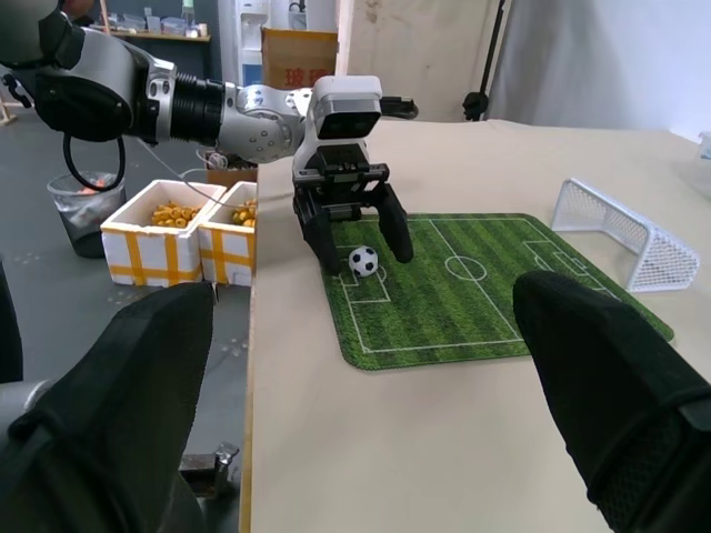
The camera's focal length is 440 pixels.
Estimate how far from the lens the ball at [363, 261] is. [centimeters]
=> Approximately 32.4 centimeters
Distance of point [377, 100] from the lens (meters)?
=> Approximately 0.310 meters
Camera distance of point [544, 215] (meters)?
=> Approximately 0.457 meters
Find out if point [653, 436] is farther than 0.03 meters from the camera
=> Yes
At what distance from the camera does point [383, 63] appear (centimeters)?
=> Approximately 111.8 centimeters
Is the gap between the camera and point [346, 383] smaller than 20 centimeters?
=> No
